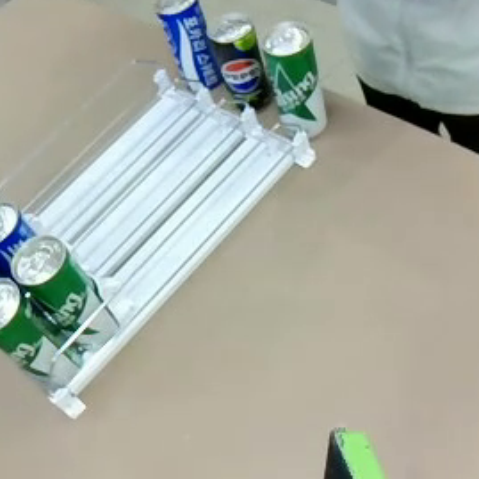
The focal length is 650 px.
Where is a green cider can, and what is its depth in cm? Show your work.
Position in the image: (289, 45)
Opposite edges: (271, 84), (317, 75)
Size in the image = sqrt((317 - 271)**2 + (84 - 75)**2) = 47 px
Actual size ~ 4.9 cm
Depth = focal length * actual size / size in the image = 650 * 4.9 / 47 = 67.8 cm
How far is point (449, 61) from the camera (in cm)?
77.2
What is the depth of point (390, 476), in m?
0.490
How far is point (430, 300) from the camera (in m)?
0.563
